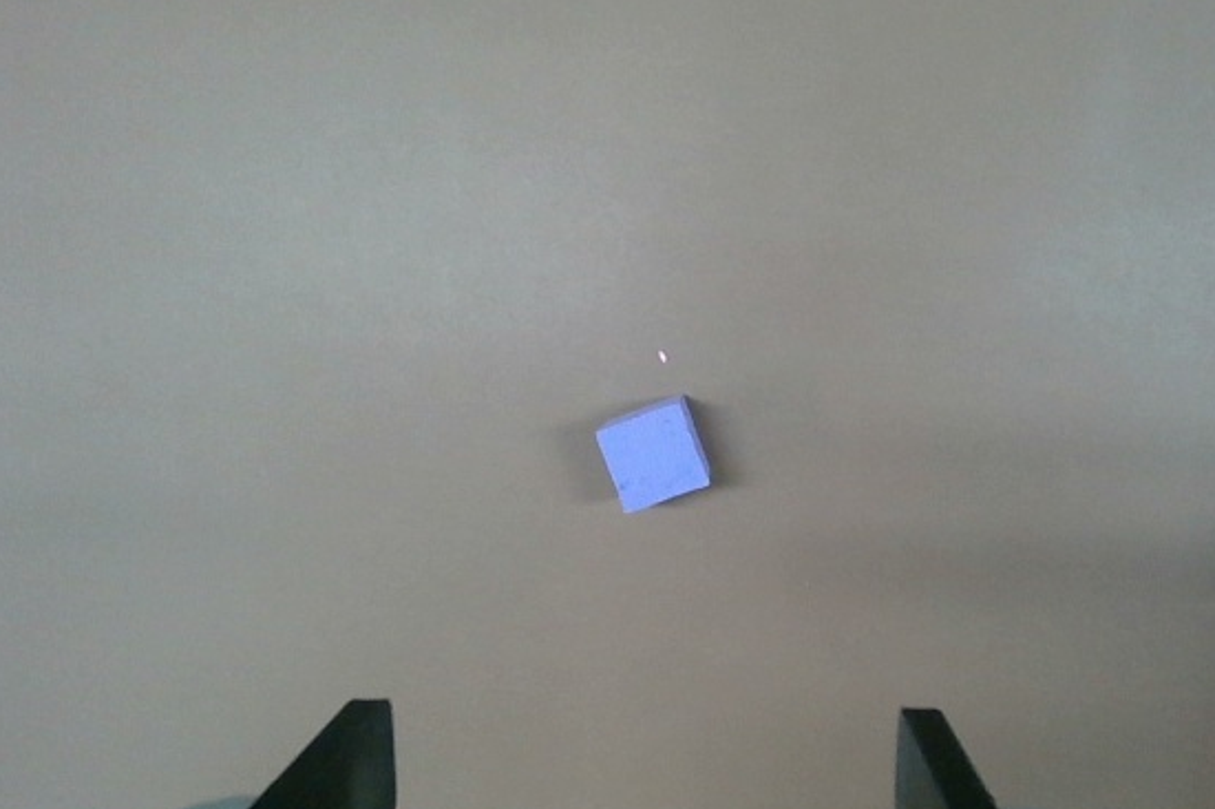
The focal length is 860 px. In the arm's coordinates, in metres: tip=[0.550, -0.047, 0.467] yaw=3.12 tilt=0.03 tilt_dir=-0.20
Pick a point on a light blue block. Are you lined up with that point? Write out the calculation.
Light blue block: pixel (652, 449)
Going straight down, the gripper lands at: (702, 468)
Offset right in the image ≈ -0.033 m
Offset up in the image ≈ 0.013 m
Image right, in the arm's axes = (cos(yaw), sin(yaw)) = (cos(3.12), sin(3.12)) = (-1.000, 0.022)
Image up, in the arm's axes = (-sin(yaw), cos(yaw)) = (-0.022, -1.000)
Move = offset right × image right + offset up × image up = -0.033 × (-1.000, 0.022) + 0.013 × (-0.022, -1.000) = (0.033, -0.014) m
New position = tip + move = (0.550, -0.047) + (0.033, -0.014) = (0.583, -0.061) m
Length of the move = √(0.033² + (-0.014)²) = 0.036 m
Lined up (within 0.02 m)? 0.036 ≥ 0.02, so no
